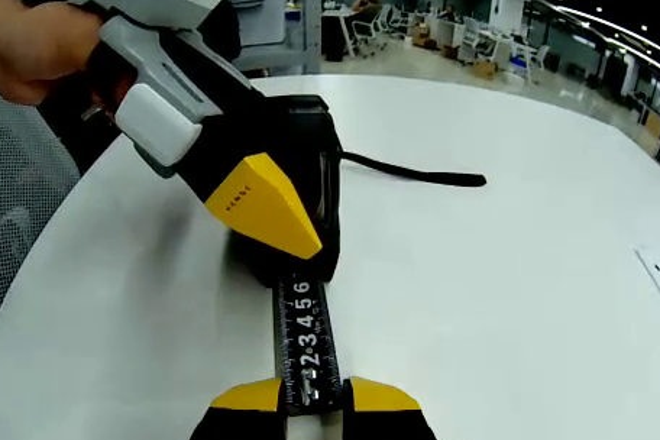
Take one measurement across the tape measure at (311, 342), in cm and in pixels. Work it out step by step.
Real span ~ 2.5 cm
Opposite edges: (275, 349), (334, 339)
Apparent span = sqrt((334 - 275)**2 + (349 - 339)**2) = 60 px
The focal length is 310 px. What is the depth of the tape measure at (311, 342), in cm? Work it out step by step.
Distance = focal length * real span / apparent span = 310 * 2.5 / 60 = 12.9 cm
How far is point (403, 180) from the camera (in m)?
0.25
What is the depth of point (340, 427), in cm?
11.3
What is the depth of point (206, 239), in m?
0.20
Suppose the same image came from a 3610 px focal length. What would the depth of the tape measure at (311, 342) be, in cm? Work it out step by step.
Distance = focal length * real span / apparent span = 3610 * 2.5 / 60 = 150.4 cm
